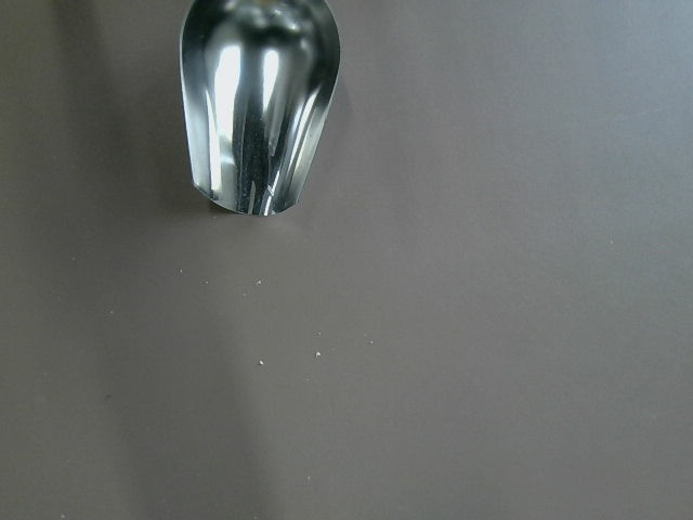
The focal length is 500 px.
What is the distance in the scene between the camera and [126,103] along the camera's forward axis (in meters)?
0.332

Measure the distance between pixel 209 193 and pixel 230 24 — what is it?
0.337 ft

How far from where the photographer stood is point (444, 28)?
33.9cm

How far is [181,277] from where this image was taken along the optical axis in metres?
0.338

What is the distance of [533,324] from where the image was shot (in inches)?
13.75

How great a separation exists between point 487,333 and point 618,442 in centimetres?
12.4

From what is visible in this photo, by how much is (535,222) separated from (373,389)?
16.1 cm

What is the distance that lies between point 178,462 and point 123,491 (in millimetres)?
42

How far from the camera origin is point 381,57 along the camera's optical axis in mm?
338

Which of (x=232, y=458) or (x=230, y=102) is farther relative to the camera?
(x=232, y=458)

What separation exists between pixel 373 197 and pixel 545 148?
12.4 centimetres

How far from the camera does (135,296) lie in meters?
0.337

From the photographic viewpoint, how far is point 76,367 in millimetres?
337

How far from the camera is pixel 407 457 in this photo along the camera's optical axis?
1.144 feet

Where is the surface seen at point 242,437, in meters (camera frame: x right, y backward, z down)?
(-0.073, -0.343, 0.123)

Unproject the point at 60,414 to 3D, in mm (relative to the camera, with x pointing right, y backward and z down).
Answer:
(-194, -337, 105)

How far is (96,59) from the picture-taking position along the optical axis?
1.084 ft

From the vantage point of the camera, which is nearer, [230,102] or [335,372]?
[230,102]

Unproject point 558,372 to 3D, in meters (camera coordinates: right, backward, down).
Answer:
(0.148, -0.351, 0.080)

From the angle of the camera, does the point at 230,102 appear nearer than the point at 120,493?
Yes

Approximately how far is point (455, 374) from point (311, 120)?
0.196m
